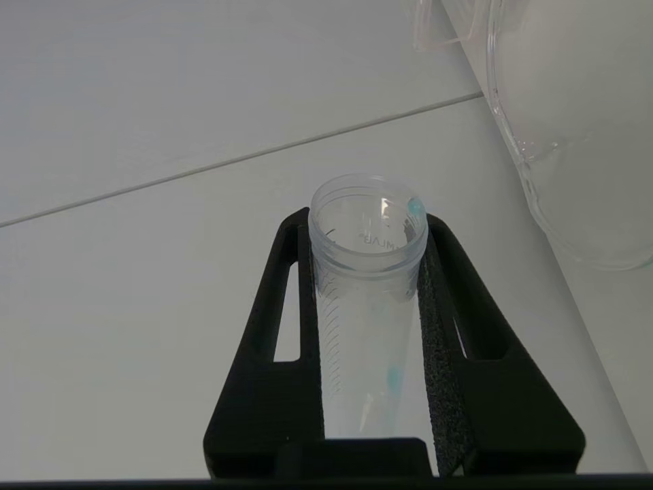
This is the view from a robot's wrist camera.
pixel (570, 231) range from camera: 361 millimeters
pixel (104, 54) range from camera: 478 millimeters
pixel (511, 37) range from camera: 332 millimeters
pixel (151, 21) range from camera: 483 millimeters
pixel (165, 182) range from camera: 429 millimeters
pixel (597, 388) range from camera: 328 millimeters
